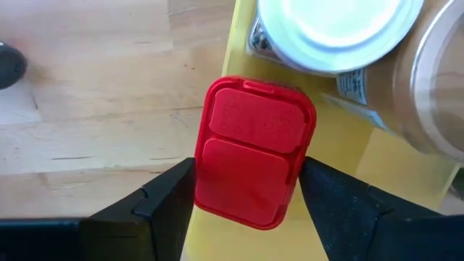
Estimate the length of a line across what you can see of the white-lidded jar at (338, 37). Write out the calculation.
True size ~ 3.8 cm
Edge pixels: (266, 37), (402, 37)
Size in the image = 402 - 266 = 136 px
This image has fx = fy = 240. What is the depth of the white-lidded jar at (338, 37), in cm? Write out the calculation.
Distance from the camera = focal length * true size / size in the image = 240 * 3.8 / 136 = 6.7 cm
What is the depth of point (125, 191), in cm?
21.8
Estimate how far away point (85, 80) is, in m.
0.191
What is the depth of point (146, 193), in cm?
7.0
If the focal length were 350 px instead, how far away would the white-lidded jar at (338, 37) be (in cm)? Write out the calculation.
Distance from the camera = focal length * true size / size in the image = 350 * 3.8 / 136 = 9.8 cm
